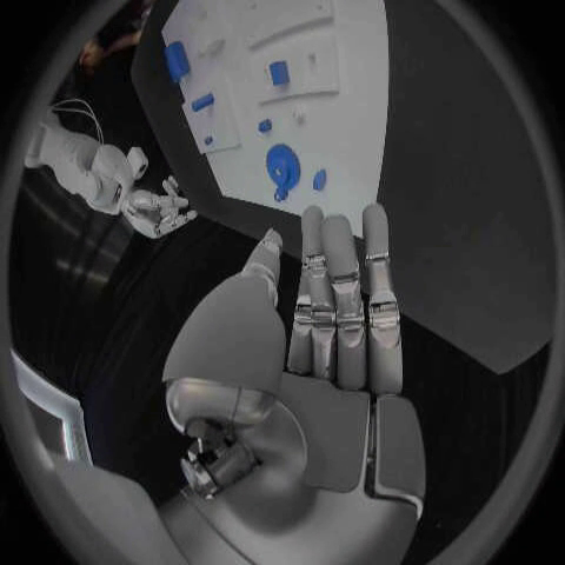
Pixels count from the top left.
1. Using depth, how far is pixel column 240, row 163 from pixel column 345, row 159 in millimetres? No need to be exact. Spell it out.
two hundred nine millimetres
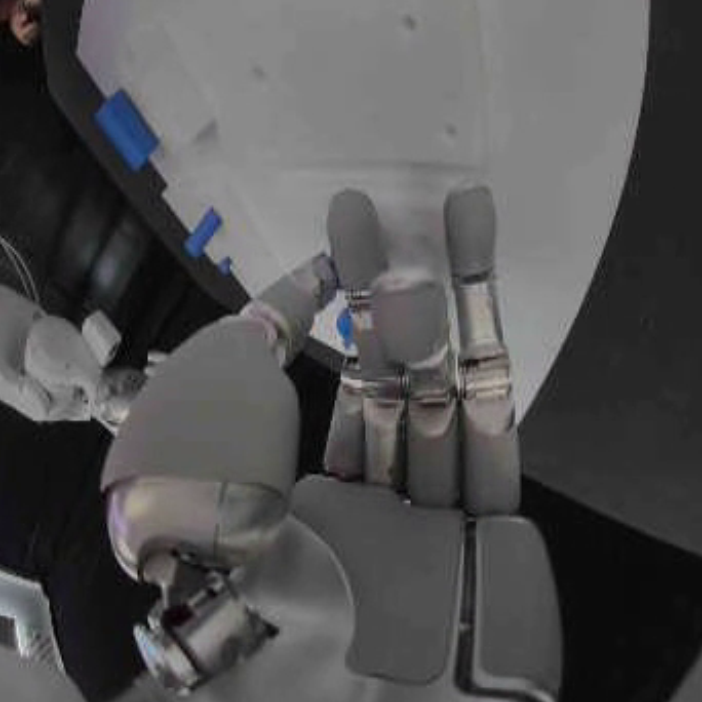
2. Using depth, how far is pixel column 185, row 148 from pixel column 317, row 62 in millimetres? No need to be exact. Spell it out.
one hundred sixty millimetres
